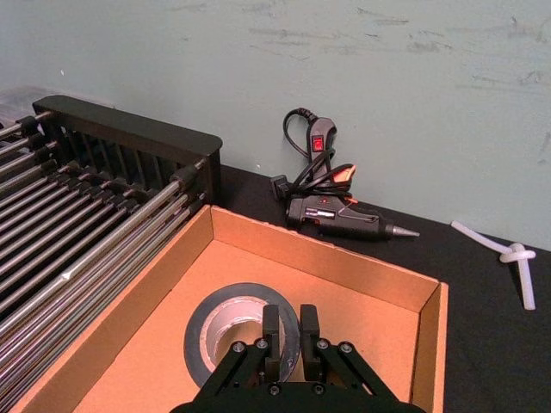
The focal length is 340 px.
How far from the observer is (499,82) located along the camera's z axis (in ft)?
0.835

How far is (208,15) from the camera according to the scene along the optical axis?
0.319 meters

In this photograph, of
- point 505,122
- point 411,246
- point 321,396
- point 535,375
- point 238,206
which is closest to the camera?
point 321,396

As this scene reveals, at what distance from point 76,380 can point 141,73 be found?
33.0 cm

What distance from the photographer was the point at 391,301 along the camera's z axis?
0.884 ft

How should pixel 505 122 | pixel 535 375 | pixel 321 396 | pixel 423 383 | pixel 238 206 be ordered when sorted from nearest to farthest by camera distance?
pixel 321 396 → pixel 423 383 → pixel 535 375 → pixel 505 122 → pixel 238 206

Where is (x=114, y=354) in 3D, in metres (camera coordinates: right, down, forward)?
(-0.109, 0.096, 0.226)

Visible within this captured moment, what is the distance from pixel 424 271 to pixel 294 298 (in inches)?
4.74

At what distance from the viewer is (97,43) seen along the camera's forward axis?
39.6 cm

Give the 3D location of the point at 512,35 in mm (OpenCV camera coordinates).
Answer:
(165, -123, 235)

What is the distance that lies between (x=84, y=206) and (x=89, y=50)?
0.205 meters

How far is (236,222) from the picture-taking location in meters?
0.293

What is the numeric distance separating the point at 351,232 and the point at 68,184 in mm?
298

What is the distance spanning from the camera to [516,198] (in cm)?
30.2

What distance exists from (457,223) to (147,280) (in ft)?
0.962

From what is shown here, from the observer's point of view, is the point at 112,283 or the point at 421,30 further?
the point at 421,30

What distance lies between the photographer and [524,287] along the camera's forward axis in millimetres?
276

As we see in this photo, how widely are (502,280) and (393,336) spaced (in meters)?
0.124

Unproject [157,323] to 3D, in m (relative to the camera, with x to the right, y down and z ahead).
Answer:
(-0.089, 0.083, 0.248)

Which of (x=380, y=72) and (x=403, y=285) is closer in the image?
(x=403, y=285)

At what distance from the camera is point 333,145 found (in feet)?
1.130

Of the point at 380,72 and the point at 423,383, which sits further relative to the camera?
the point at 380,72

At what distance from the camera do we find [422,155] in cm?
31.3
